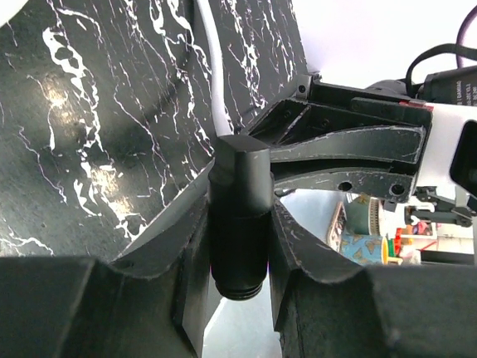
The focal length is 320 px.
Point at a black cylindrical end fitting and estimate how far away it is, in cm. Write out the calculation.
Pixel: (240, 187)
Edge pixels: (240, 135), (240, 299)
Size in the image = 299 - 135 = 164 px
Actual size ~ 6.3 cm
Depth = focal length * actual size / size in the image = 320 * 6.3 / 164 = 12.3 cm
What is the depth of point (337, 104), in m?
0.229
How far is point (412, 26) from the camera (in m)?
0.686
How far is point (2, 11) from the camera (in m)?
0.178
